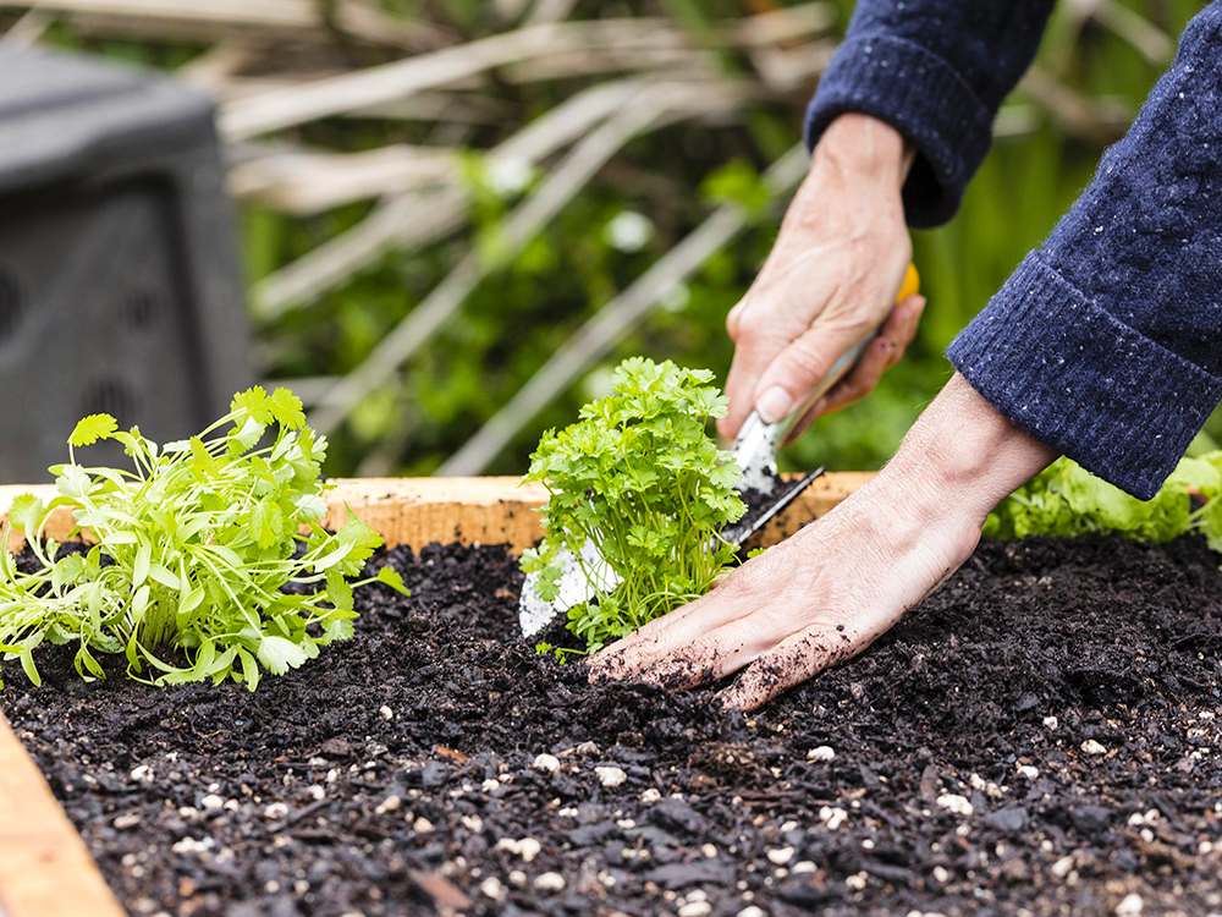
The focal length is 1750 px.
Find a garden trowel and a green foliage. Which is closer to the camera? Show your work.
Garden trowel: at (749, 487), depth ≈ 84.5 cm
Green foliage: at (637, 497), depth ≈ 72.7 cm
Comparison: 72.7 < 84.5
Answer: green foliage
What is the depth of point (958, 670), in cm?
70.0
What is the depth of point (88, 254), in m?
1.144
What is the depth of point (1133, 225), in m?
0.658
